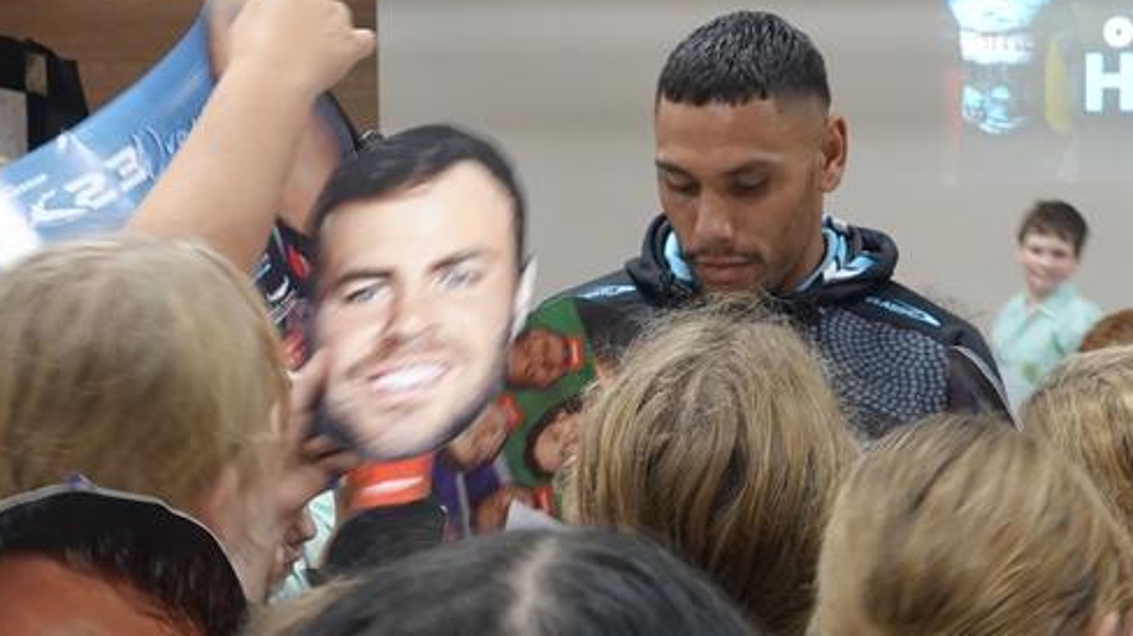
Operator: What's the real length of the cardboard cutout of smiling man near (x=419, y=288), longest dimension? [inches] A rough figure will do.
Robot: 10in
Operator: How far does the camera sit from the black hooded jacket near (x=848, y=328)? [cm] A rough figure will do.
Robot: 313cm
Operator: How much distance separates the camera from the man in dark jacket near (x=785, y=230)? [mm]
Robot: 3176mm
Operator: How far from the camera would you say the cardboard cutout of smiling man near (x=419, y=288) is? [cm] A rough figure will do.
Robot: 240cm
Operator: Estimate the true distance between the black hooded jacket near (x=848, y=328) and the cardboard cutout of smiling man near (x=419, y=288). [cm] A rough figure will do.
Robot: 82cm
